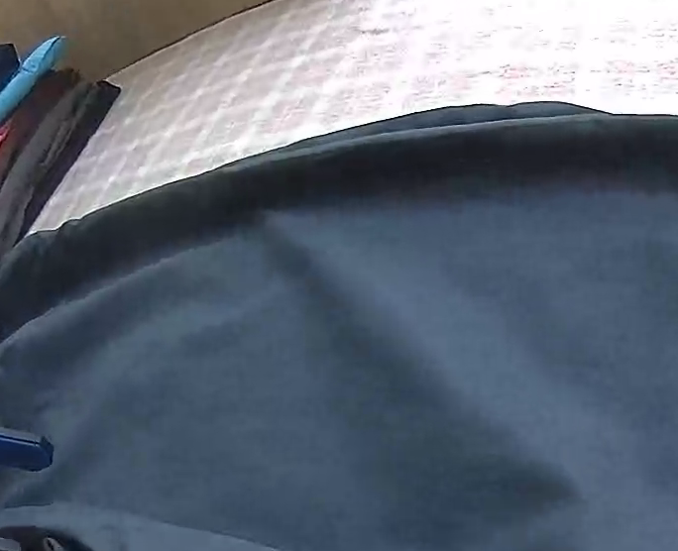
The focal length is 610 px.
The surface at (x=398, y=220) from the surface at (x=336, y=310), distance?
4.0 centimetres
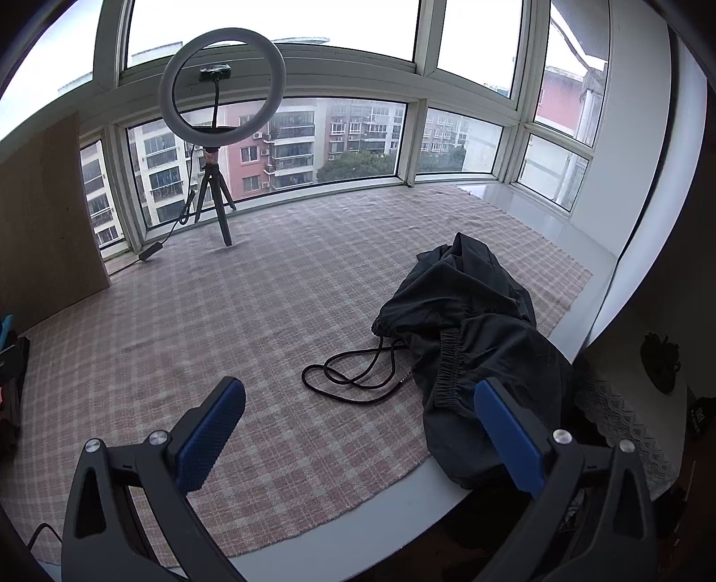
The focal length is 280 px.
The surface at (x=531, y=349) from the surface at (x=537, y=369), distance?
2.5 centimetres
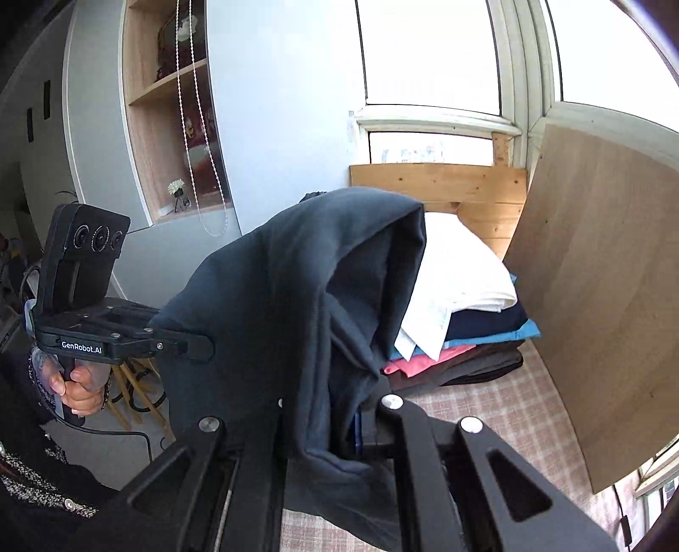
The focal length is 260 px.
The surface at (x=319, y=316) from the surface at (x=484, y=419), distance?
35.7 centimetres
